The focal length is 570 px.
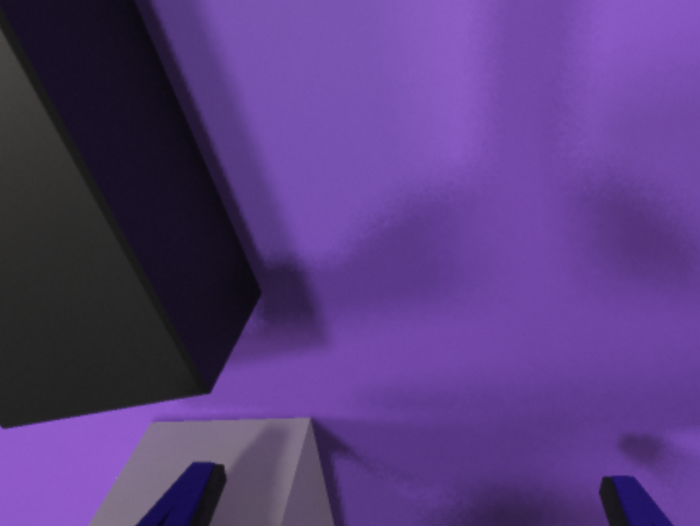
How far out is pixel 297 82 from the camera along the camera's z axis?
98 mm

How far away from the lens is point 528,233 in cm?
10.5

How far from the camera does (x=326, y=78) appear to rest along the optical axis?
97 millimetres

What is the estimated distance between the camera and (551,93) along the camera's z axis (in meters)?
0.093

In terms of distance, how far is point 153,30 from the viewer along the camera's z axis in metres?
0.098

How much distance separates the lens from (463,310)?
11.5 cm

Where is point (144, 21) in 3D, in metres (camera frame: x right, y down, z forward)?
(-0.032, -0.038, 0.098)

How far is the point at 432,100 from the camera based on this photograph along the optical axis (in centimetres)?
9.6

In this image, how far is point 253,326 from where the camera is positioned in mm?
124

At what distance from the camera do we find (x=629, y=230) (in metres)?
0.102
